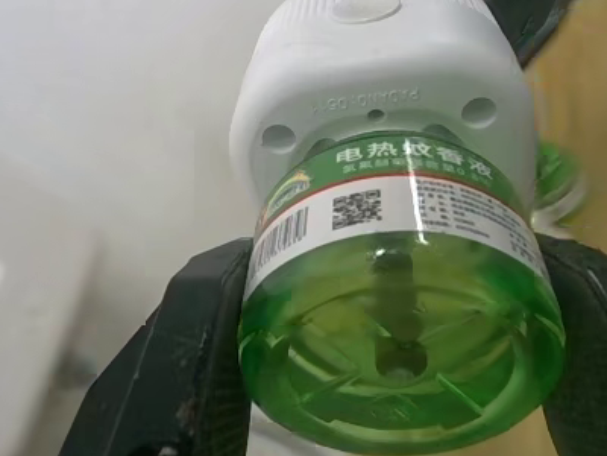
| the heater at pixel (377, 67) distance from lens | 0.088m |
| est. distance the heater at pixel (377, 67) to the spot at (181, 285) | 0.042m |
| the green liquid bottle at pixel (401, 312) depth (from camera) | 0.069m |
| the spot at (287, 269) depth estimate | 0.071m |
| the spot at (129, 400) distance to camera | 0.063m |
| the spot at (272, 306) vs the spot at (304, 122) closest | the spot at (272, 306) |
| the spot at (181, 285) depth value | 0.077m |
